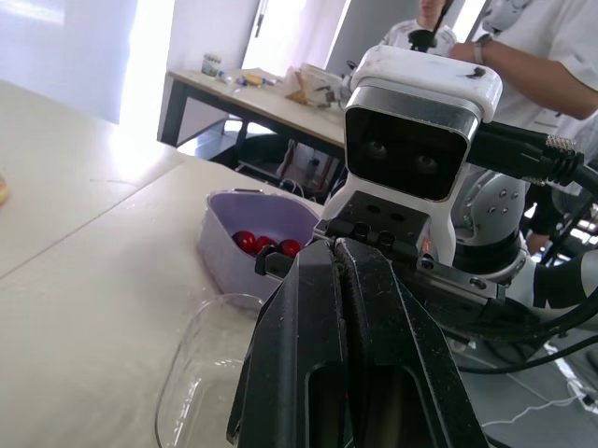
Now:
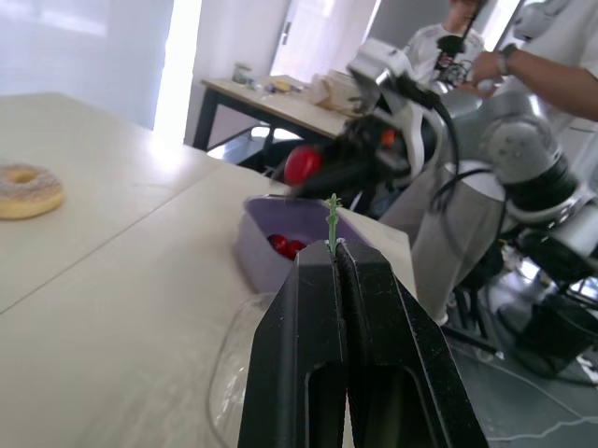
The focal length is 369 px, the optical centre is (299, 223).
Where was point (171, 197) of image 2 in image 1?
[131, 193]
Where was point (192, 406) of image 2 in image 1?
[145, 419]
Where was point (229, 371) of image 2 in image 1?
[189, 378]
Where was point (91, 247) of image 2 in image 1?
[38, 249]
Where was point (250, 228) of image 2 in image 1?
[214, 224]
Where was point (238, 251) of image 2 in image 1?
[202, 249]
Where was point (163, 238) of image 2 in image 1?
[120, 237]
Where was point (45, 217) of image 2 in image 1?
out of view
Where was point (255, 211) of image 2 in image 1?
[219, 207]
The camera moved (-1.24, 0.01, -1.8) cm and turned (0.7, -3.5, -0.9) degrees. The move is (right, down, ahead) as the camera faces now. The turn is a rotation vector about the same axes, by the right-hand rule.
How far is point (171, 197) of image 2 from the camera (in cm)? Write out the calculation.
Same point in image 1: (131, 193)
Lens distortion: small
Corrected for the turn = (131, 193) rotated by (-0.7, 3.5, 0.9) degrees = (158, 196)
Disparity in x = 158 - 171 = -13 px
Pixels from centre = 158 - 299 = -141 px
Depth = (focal length * move right - pixels from centre * move ahead) / disparity = (369 * (-1.24) - (-141) * (-1.8)) / (-13) = (-457.56 - 253.8) / (-13) = -711.36 / (-13) = 54.7 cm
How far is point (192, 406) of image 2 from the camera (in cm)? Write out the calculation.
Same point in image 1: (145, 419)
Lens distortion: small
Corrected for the turn = (145, 419) rotated by (-0.7, 3.5, 0.9) degrees = (167, 418)
Disparity in x = 167 - 192 = -25 px
Pixels from centre = 167 - 299 = -132 px
Depth = (focal length * move right - pixels from centre * move ahead) / disparity = (369 * (-1.24) - (-132) * (-1.8)) / (-25) = (-457.56 - 237.6) / (-25) = -695.16 / (-25) = 27.8 cm
